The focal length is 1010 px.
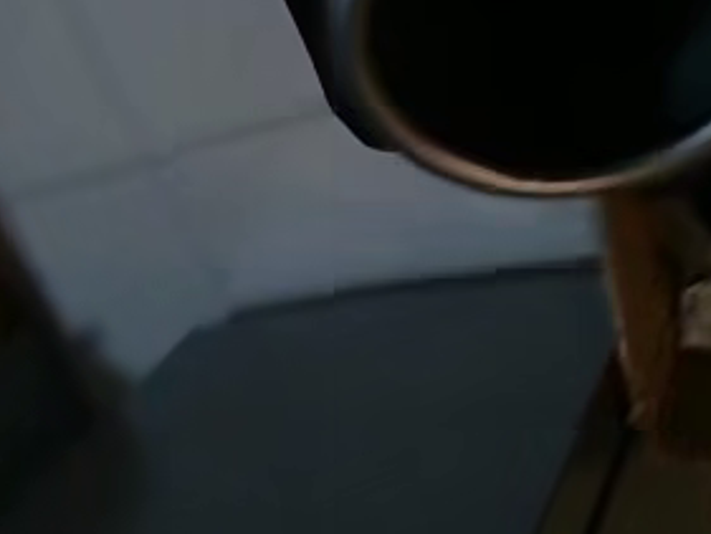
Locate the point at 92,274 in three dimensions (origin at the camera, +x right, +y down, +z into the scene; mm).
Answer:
(-323, 10, 1206)

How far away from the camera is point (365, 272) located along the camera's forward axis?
1.02m

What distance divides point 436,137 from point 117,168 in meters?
1.05

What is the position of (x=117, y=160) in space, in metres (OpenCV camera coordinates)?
(-0.265, -0.117, 1.092)

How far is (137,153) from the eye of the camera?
107.2 centimetres

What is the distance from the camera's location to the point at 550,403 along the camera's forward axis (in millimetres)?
721

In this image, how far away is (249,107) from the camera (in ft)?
3.21

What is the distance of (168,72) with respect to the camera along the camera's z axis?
99.8 cm

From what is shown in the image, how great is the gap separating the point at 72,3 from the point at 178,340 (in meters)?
0.42

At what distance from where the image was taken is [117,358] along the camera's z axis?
1266 mm

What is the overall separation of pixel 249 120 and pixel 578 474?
49.6 centimetres

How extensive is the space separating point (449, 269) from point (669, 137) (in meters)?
0.88

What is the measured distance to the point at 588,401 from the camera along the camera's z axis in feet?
2.33

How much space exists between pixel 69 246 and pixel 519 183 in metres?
1.16

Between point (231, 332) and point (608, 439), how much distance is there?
463 millimetres

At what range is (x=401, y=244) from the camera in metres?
0.98

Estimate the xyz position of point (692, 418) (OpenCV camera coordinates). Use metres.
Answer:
(0.261, 0.118, 0.780)

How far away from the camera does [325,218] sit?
1007 millimetres
